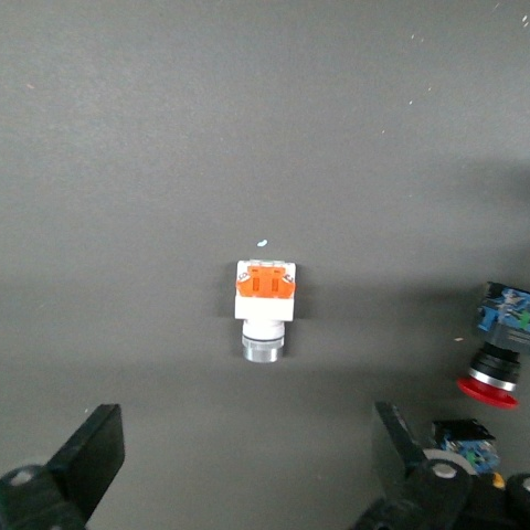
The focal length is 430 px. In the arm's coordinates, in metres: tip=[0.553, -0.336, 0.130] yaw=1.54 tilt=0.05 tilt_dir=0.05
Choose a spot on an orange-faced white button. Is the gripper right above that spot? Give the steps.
Orange-faced white button: pixel (264, 309)
Where the gripper would land: (259, 343)
Error right in the image ≈ 0.003 m
Error up in the image ≈ 0.023 m
Image right, in the arm's axes = (cos(yaw), sin(yaw)) = (cos(1.54), sin(1.54)) = (0.031, 1.000)
Image up, in the arm's axes = (-sin(yaw), cos(yaw)) = (-1.000, 0.031)
Move = error right * image right + error up * image up = 0.003 * (0.031, 1.000) + 0.023 * (-1.000, 0.031) = (-0.023, 0.004) m
Goal = tip + move = (0.553, -0.336) + (-0.023, 0.004) = (0.530, -0.332) m
Distance to move = sqrt((-0.023)^2 + 0.004^2) = 0.023 m
Lined up (within 0.02 m)? 0.023 >= 0.02, so no
